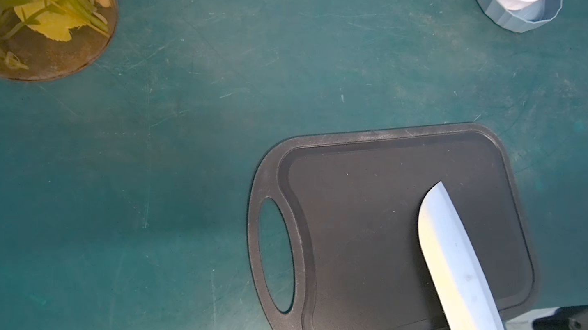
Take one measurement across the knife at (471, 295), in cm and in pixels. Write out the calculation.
Actual size ~ 4.8 cm
Opposite edges: (442, 305), (489, 290)
Apparent size = sqrt((489 - 442)**2 + (305 - 290)**2) = 49 px
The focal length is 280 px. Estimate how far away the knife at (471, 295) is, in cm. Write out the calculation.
Depth = focal length * actual size / apparent size = 280 * 4.8 / 49 = 27.4 cm
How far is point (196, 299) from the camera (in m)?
0.228
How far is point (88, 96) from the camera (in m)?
0.235
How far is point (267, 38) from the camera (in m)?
0.279
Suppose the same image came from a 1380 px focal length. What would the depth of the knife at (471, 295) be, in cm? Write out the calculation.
Depth = focal length * actual size / apparent size = 1380 * 4.8 / 49 = 135.2 cm
